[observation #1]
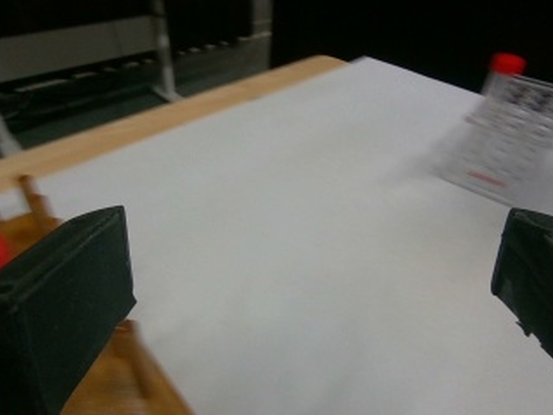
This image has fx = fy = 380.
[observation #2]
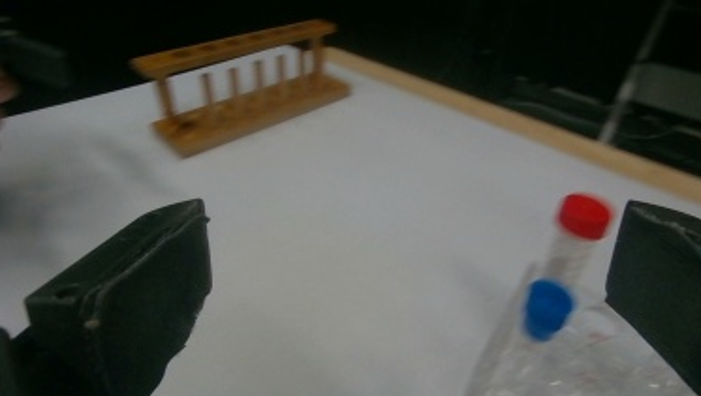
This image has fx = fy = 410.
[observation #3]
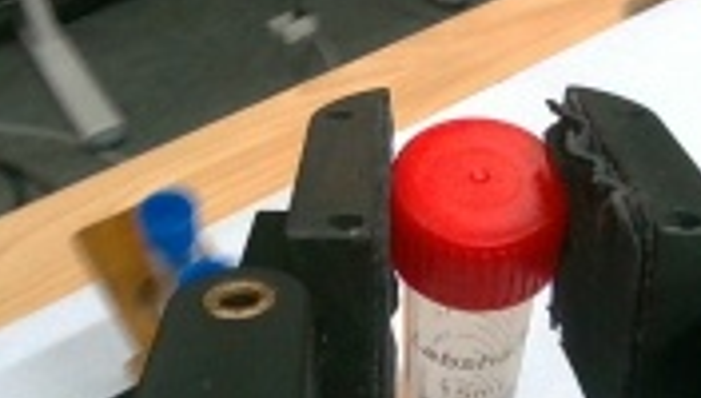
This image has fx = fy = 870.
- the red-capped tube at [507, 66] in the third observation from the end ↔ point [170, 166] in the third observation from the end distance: 0.326 metres.
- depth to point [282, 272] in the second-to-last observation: 0.301 metres.
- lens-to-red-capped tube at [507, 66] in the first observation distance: 0.319 metres.
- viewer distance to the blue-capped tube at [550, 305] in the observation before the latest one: 0.141 metres.
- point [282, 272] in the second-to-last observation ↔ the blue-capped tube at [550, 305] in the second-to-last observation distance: 0.200 metres.
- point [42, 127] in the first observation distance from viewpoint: 1.623 metres.
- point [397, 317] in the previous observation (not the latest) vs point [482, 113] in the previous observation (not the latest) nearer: Point [397, 317] in the previous observation (not the latest).
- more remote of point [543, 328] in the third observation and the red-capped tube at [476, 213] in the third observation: Point [543, 328] in the third observation.
